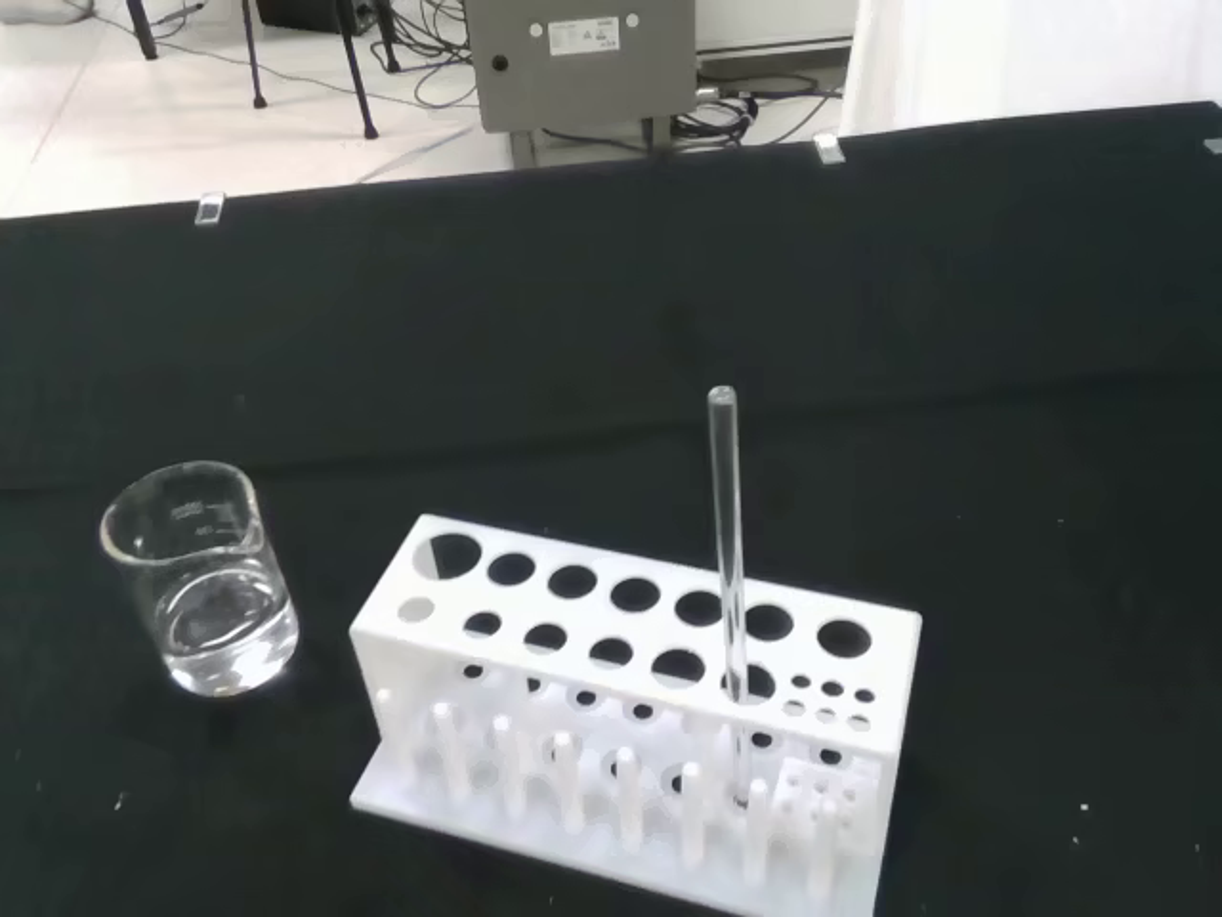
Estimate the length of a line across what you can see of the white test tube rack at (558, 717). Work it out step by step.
Physical size: about 22.7 cm
Edges: (361, 670), (894, 777)
Size in pixels = sqrt((894 - 361)^2 + (777 - 670)^2) = 544 px
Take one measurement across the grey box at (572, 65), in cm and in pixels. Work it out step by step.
Physical size: about 45.8 cm
Edges: (474, 65), (695, 65)
Size in pixels = 695 - 474 = 221 px
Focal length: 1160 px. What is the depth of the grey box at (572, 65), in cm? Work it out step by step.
Depth = focal length * physical size / size in pixels = 1160 * 45.8 / 221 = 240.4 cm
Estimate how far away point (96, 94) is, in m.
2.866
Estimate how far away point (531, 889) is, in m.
0.493
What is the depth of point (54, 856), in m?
0.517
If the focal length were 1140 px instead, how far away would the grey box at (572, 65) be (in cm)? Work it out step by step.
Depth = focal length * physical size / size in pixels = 1140 * 45.8 / 221 = 236.3 cm
